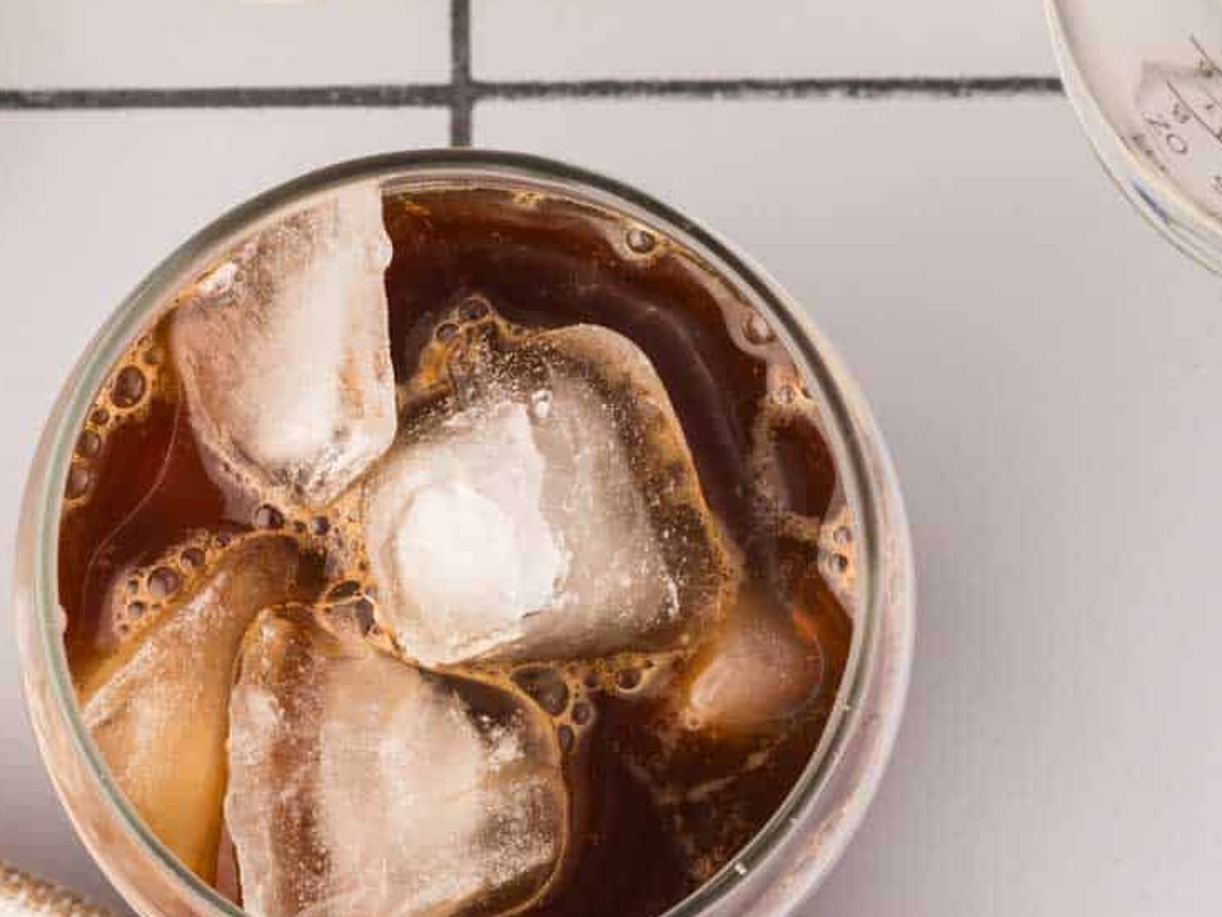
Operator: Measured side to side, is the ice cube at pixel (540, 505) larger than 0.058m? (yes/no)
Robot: No.
